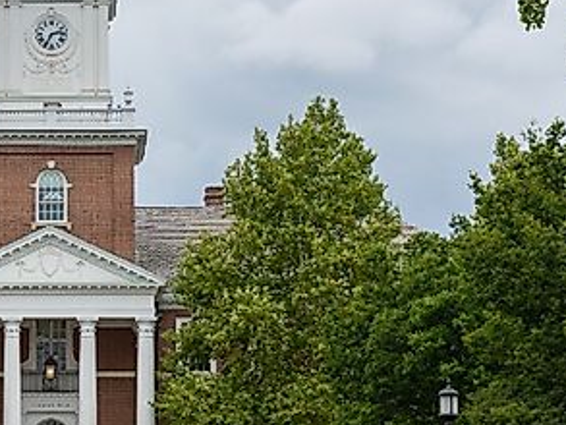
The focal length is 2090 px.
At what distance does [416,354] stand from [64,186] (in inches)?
758

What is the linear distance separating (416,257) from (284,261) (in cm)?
524

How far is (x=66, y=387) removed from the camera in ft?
229

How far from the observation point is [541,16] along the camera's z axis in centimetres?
2521

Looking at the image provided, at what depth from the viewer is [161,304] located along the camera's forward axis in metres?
70.9

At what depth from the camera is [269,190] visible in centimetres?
5936

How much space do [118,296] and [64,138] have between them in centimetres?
542

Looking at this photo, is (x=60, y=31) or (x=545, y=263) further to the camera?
(x=60, y=31)

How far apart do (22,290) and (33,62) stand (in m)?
7.42

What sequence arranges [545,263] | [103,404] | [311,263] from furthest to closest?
[103,404] > [311,263] > [545,263]

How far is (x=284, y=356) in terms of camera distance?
191ft

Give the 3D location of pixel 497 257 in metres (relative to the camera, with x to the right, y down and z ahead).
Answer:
(4.68, 0.99, 46.54)

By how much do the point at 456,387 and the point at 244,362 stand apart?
29.1 feet

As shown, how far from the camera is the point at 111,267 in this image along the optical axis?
67.2 m

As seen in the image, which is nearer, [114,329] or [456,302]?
[456,302]

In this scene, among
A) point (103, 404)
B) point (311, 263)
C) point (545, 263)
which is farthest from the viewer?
point (103, 404)

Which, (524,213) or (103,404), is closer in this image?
(524,213)

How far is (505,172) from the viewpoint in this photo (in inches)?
1889

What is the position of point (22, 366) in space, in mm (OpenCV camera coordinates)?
(-8780, 5192, 70187)

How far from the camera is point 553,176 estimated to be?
46365 mm

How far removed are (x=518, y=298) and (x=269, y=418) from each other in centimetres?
1321

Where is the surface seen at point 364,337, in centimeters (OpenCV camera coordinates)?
(213, 329, 5578)

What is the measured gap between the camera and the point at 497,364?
47150mm
